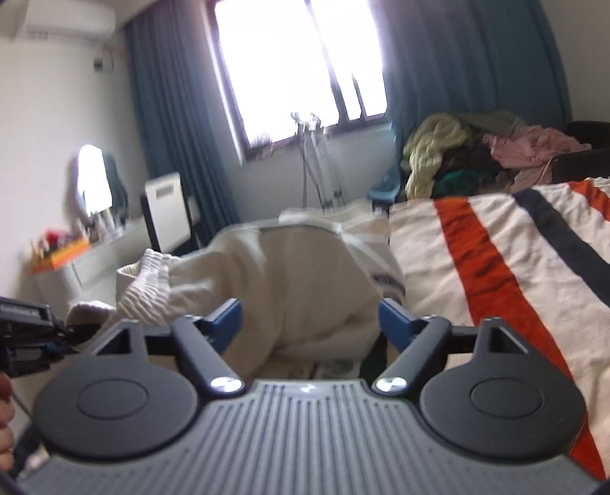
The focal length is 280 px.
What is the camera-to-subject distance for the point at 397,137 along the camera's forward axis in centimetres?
156.0

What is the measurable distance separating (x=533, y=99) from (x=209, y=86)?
90.74 inches

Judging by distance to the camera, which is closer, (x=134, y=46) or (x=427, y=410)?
(x=427, y=410)

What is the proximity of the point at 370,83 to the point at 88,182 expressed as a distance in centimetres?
201.7

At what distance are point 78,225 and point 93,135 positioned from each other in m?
0.729

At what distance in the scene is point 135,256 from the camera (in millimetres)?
1340

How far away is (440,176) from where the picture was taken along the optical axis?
1244 millimetres

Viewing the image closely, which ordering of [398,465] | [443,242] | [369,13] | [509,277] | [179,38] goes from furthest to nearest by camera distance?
[179,38], [369,13], [443,242], [509,277], [398,465]

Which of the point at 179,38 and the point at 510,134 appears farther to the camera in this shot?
the point at 179,38

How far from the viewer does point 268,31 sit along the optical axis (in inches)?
67.07

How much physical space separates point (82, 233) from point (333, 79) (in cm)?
187.7

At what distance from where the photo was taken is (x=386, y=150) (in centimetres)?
169.4

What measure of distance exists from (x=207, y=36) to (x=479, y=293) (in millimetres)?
2345

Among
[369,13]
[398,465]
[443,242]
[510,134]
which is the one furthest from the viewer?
[369,13]

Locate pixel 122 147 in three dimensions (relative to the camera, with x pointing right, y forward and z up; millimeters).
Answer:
(-1464, 1782, 703)

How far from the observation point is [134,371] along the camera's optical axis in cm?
5.3

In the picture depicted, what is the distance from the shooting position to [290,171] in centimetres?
191.0

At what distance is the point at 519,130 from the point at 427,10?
37.07 inches

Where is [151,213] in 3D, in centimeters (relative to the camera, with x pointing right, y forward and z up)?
(-80.9, 128.6, 12.3)

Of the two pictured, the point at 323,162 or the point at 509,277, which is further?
the point at 323,162

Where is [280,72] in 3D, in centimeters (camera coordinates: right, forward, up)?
(-21.0, 181.5, 120.5)

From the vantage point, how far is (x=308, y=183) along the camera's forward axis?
6.044 feet

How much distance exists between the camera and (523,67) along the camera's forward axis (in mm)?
1199
